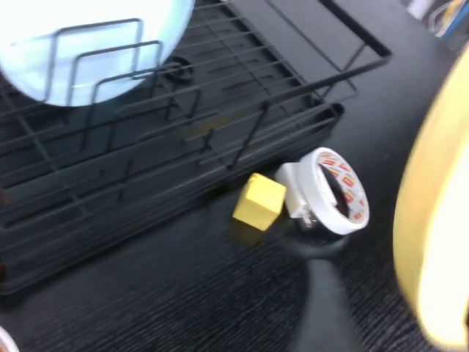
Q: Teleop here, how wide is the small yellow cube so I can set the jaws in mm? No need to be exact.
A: Roughly 43 millimetres
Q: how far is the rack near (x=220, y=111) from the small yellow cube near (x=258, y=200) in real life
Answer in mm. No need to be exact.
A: Roughly 155 millimetres
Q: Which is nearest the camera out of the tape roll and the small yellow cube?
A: The small yellow cube
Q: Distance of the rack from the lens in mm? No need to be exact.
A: Roughly 537 millimetres
